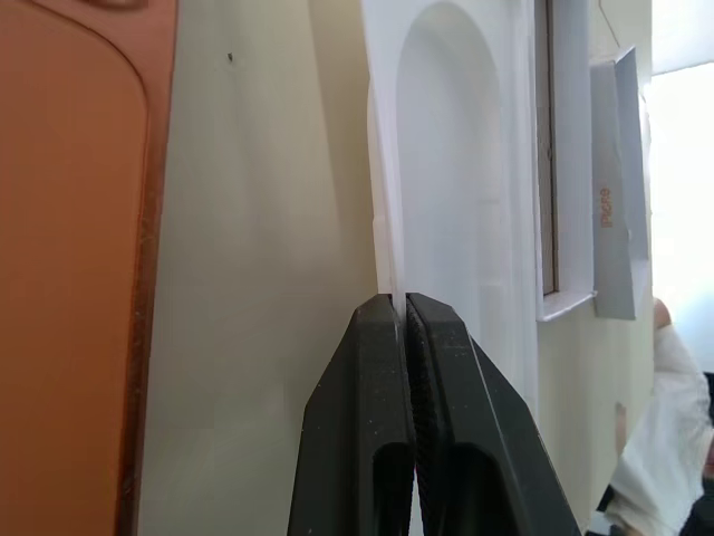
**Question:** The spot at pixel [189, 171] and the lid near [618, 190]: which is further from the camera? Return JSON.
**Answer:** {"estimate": "lid near [618, 190]"}

